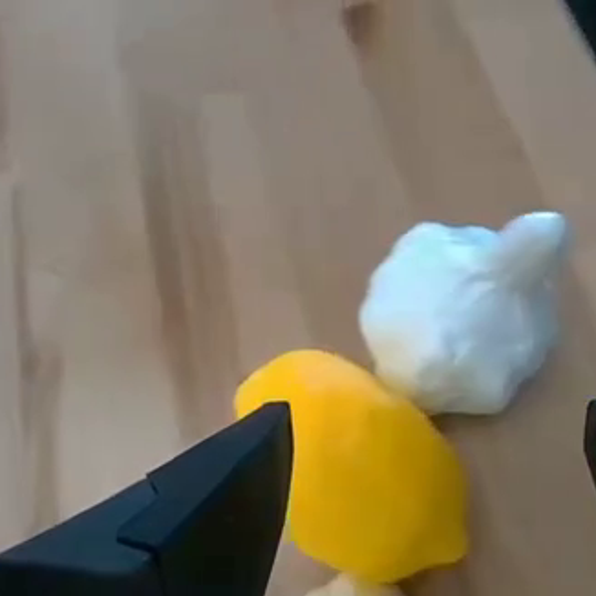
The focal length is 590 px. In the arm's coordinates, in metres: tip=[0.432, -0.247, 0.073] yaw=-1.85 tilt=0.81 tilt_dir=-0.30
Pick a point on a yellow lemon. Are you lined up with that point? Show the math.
Yellow lemon: pixel (381, 490)
Where the gripper would land, going straight down: (425, 474)
Gap right in the picture ≈ -0.010 m
Gap up in the picture ≈ -0.004 m
Picture right, in the arm's axes = (cos(yaw), sin(yaw)) = (cos(-1.85), sin(-1.85)) = (-0.276, -0.961)
Picture up, in the arm's axes = (-sin(yaw), cos(yaw)) = (0.961, -0.276)
Move = gap right * picture right + gap up * picture up = -0.010 * (-0.276, -0.961) + (-0.004) * (0.961, -0.276) = (-0.001, 0.011) m
Goal = tip + move = (0.432, -0.247) + (-0.001, 0.011) = (0.431, -0.236) m
Distance to move = sqrt((-0.001)^2 + 0.011^2) = 0.011 m
Lined up (within 0.02 m)? 0.011 < 0.02, so yes
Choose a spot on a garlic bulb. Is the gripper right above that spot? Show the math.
Garlic bulb: pixel (457, 317)
Where the gripper would land, going straight down: (425, 474)
Gap right in the picture ≈ 0.009 m
Gap up in the picture ≈ 0.038 m
Picture right, in the arm's axes = (cos(yaw), sin(yaw)) = (cos(-1.85), sin(-1.85)) = (-0.276, -0.961)
Picture up, in the arm's axes = (-sin(yaw), cos(yaw)) = (0.961, -0.276)
Move = gap right * picture right + gap up * picture up = 0.009 * (-0.276, -0.961) + 0.038 * (0.961, -0.276) = (0.034, -0.019) m
Goal = tip + move = (0.432, -0.247) + (0.034, -0.019) = (0.466, -0.266) m
Distance to move = sqrt(0.034^2 + (-0.019)^2) = 0.039 m
Lined up (within 0.02 m)? 0.039 >= 0.02, so no
